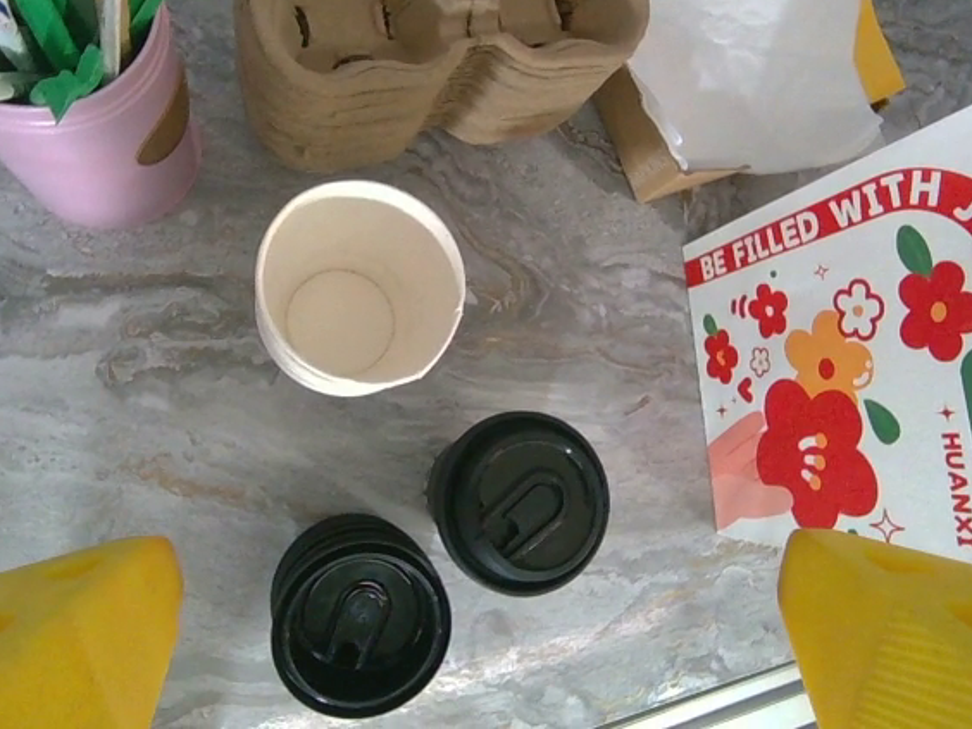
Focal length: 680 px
(1) If someone blew on the pink cup at pixel (x=116, y=168) from the side facing away from the middle of the photo, which way would it drift in the image, right or left?
Solution: right
(2) Suppose a haze effect is added that grows stronger toward the top of the picture; which of the pink cup at pixel (x=116, y=168) or the black lid at pixel (x=517, y=492) looks hazier?
Solution: the pink cup
(3) To move the brown pulp cup carrier at pixel (x=395, y=21) onto the spot of the pink cup at pixel (x=116, y=168) by the shortest path, which way does it go in the image, left or right?
Solution: left
